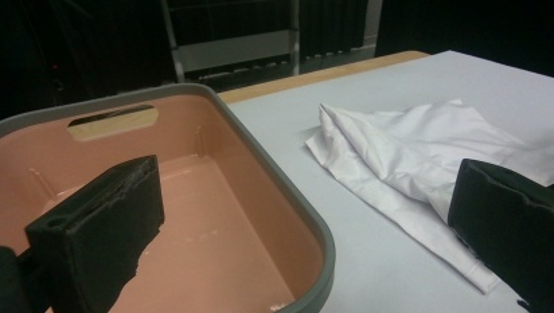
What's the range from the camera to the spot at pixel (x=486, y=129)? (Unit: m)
It's 0.371 meters away.
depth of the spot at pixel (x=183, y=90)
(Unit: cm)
The camera is 31.0 centimeters from the spot at pixel (x=183, y=90).
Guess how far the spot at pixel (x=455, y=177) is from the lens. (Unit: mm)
Roughly 290 millimeters from the viewpoint.
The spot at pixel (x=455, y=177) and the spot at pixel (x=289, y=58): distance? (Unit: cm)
180.3 centimeters or so.
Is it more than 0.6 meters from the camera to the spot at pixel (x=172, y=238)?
no
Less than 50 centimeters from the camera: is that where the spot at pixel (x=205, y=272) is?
yes
